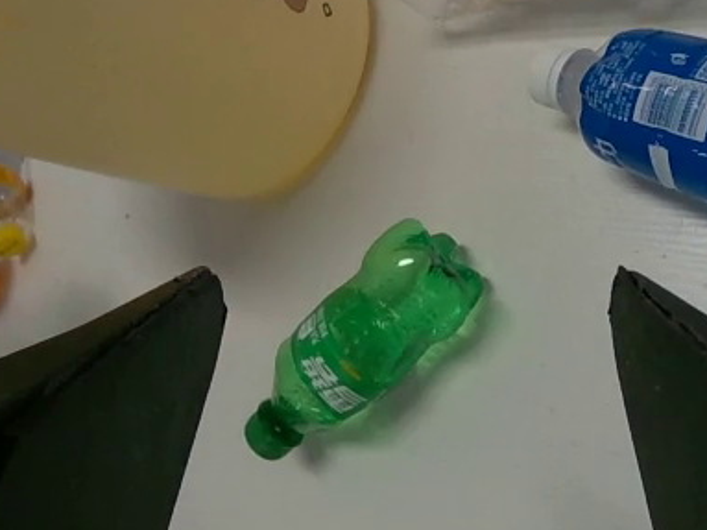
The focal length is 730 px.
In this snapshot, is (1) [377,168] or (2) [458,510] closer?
(2) [458,510]

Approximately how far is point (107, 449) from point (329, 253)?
1.200 ft

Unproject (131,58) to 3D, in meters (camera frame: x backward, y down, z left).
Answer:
(-0.365, -0.102, 0.109)

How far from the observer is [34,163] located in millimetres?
810

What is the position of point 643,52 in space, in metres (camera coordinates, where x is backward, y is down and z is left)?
(-0.278, -0.087, -0.118)

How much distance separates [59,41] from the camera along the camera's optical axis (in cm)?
34.1

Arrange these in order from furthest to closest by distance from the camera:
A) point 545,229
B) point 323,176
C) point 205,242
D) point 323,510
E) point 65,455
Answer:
point 205,242, point 323,176, point 323,510, point 545,229, point 65,455

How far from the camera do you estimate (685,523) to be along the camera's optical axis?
102 mm

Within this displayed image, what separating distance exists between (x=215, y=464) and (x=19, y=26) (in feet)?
1.001

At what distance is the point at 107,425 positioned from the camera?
106 mm

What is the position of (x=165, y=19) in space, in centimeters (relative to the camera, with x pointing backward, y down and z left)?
(-36.5, -12.3, 9.3)

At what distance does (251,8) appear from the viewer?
0.396 meters

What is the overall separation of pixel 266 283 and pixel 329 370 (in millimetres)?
149

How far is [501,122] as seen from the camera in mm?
393

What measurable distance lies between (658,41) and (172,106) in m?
0.250

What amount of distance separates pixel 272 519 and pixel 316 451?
0.178 feet

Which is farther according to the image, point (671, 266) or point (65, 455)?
point (671, 266)

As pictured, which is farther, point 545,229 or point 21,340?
point 21,340

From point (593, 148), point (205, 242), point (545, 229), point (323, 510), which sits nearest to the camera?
point (593, 148)

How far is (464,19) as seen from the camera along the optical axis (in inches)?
16.75

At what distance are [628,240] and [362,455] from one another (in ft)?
0.638

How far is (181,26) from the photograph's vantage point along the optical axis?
1.221 feet

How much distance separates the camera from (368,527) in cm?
41.1
